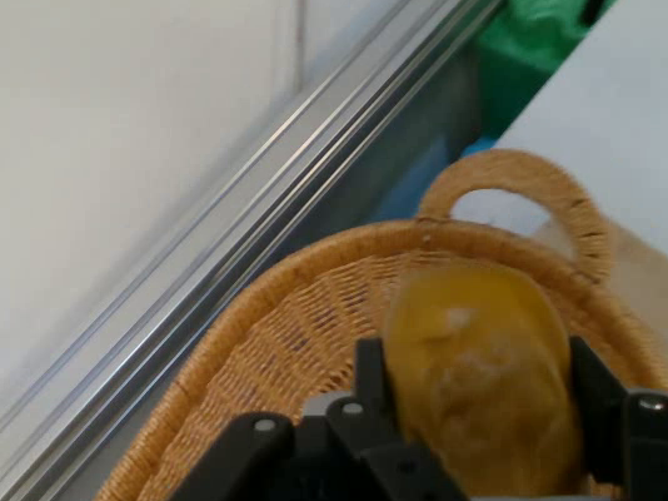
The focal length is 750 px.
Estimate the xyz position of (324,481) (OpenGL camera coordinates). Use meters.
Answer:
(-0.002, -0.041, -0.135)

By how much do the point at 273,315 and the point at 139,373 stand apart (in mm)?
176

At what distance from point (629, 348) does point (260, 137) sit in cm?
37.6

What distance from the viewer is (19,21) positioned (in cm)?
44.7

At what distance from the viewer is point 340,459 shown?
0.128 metres

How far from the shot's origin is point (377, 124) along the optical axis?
0.673 metres

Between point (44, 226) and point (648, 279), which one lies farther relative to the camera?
point (44, 226)

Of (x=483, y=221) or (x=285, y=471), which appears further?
(x=483, y=221)

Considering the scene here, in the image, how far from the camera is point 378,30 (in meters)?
0.682

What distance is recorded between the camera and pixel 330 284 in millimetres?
468

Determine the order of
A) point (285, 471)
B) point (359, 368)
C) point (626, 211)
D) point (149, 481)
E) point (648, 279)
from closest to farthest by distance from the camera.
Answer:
point (285, 471), point (359, 368), point (149, 481), point (648, 279), point (626, 211)

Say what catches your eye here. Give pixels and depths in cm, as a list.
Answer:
- wicker basket [244, 361]: 46.2 cm

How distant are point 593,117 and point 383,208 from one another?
0.265m

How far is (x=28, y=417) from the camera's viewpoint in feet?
1.824

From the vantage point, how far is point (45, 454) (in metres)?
0.545

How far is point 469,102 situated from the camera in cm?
80.8

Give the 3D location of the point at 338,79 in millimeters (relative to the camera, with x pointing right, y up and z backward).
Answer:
(4, 150, -665)

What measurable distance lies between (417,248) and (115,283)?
0.918 feet
